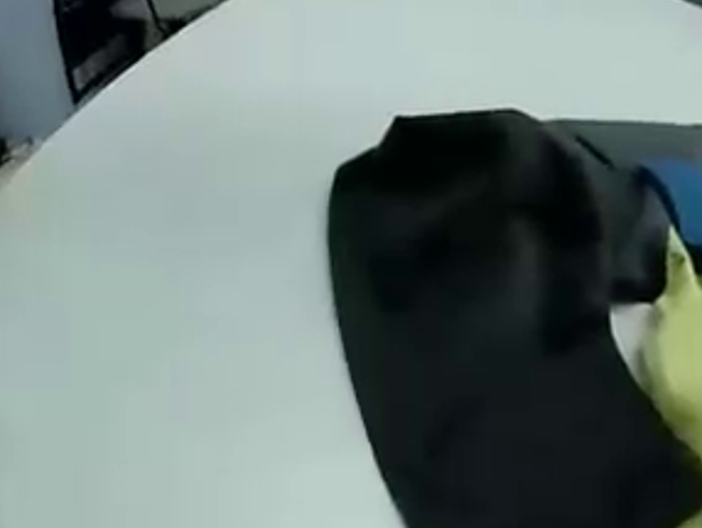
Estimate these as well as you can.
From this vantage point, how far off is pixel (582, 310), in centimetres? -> 14.7
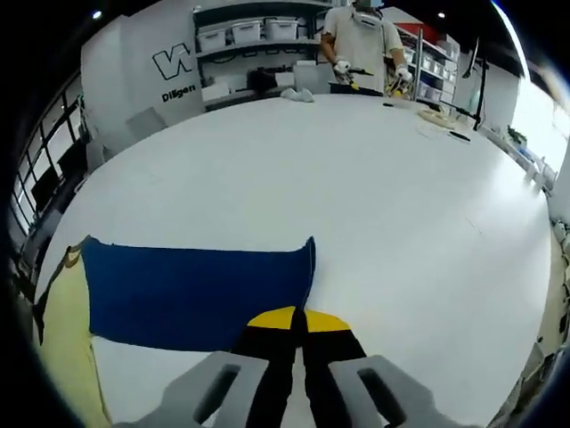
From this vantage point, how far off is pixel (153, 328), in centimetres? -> 9.9
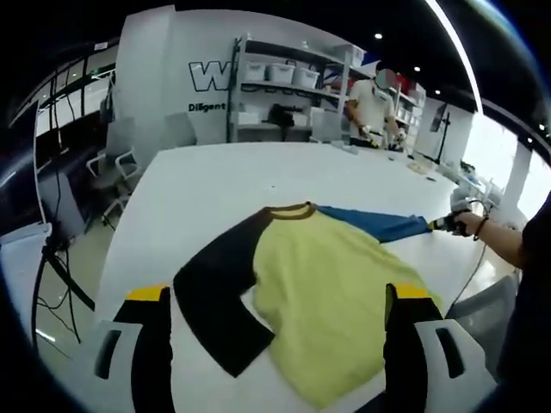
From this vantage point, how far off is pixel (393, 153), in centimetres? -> 153.5
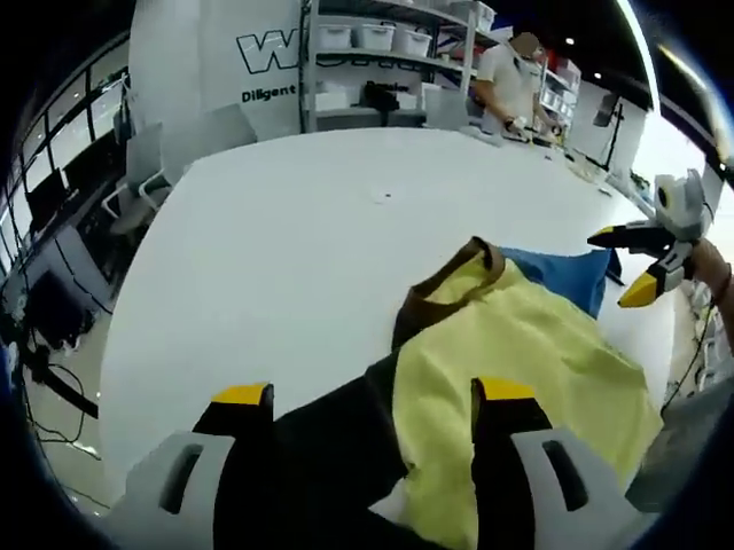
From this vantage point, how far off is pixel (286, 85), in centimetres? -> 170.2
